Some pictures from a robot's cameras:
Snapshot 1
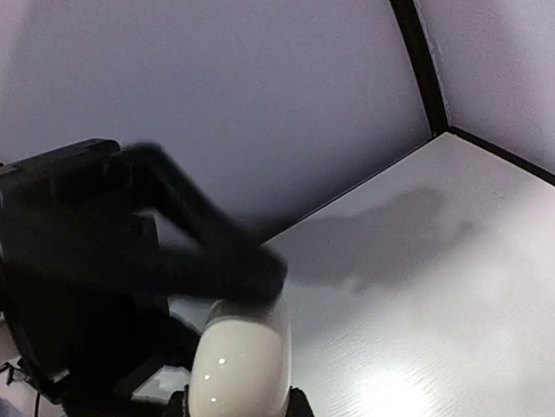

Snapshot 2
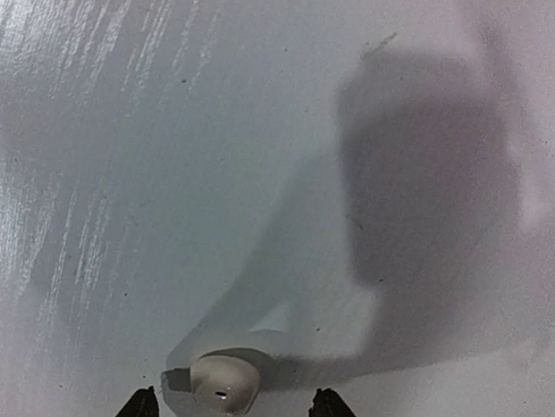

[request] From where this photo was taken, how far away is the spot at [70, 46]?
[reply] 6.2 centimeters or so.
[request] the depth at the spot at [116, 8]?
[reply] Looks like 6.2 centimeters.
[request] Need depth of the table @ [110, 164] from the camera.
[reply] I'd estimate 7.2 centimeters.
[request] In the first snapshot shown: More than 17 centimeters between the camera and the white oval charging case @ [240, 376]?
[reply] Nope.
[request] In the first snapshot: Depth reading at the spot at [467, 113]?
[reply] It's 64.8 centimeters away.
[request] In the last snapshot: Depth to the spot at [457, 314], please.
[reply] Depth: 10.6 centimeters.
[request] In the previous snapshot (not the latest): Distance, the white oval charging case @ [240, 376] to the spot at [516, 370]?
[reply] Straight line: 37.1 centimeters.
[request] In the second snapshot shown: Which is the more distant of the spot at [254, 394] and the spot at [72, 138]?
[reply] It would be the spot at [254, 394].
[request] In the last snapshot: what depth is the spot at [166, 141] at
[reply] 7.3 centimeters.
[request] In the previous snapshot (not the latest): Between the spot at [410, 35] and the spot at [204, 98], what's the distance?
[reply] roughly 38.1 centimeters
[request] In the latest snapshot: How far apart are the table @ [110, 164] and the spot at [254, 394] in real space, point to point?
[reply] Roughly 7.0 centimeters in a straight line.
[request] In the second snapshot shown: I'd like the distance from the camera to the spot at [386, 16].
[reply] 7.2 centimeters from the camera.
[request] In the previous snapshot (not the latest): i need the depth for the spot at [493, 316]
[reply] The spot at [493, 316] sits about 37.6 centimeters away.
